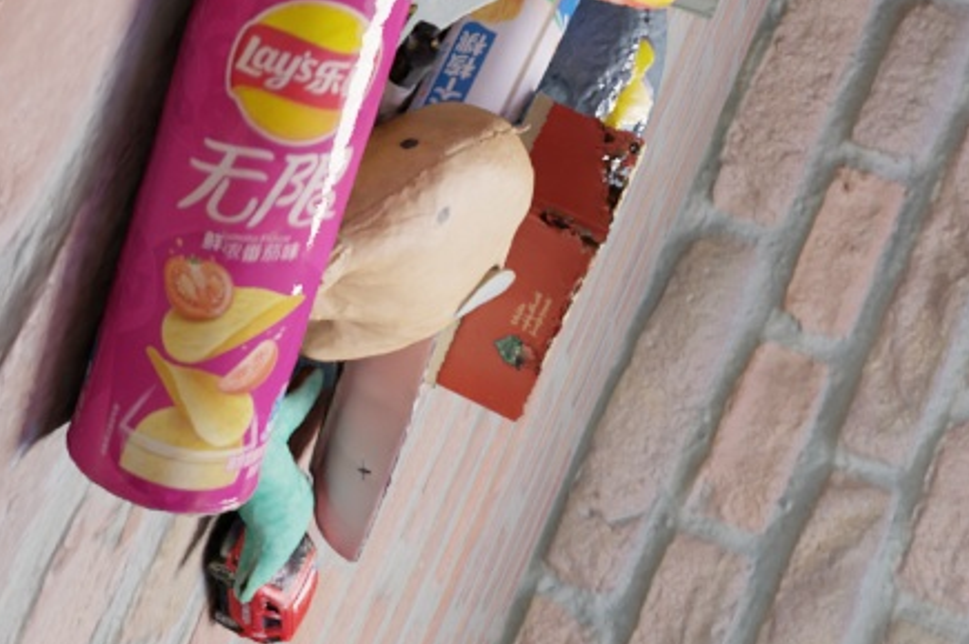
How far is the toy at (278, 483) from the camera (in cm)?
94.8
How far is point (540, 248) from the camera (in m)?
1.008
